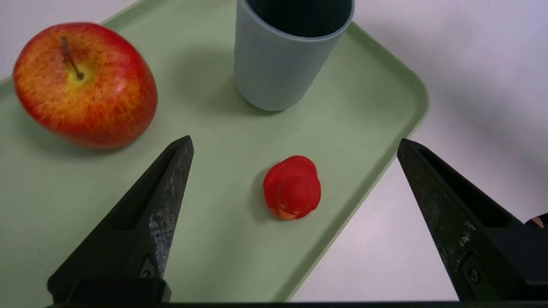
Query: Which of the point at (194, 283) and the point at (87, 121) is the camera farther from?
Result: point at (194, 283)
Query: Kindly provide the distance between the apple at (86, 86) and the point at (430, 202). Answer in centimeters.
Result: 18.7
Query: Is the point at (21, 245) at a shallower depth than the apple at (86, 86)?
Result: No.
